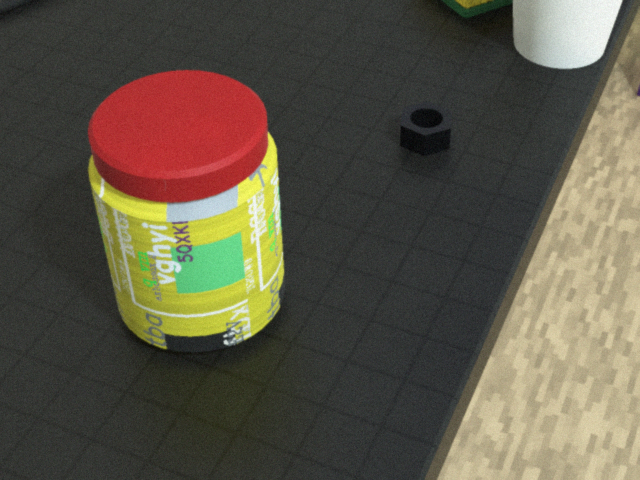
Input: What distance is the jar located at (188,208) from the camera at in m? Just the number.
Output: 0.375
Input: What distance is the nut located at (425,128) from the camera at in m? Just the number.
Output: 0.520
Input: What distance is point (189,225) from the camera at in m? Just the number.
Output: 0.376
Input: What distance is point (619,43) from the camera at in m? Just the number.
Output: 0.624
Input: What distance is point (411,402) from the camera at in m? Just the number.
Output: 0.411
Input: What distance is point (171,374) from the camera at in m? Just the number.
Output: 0.424
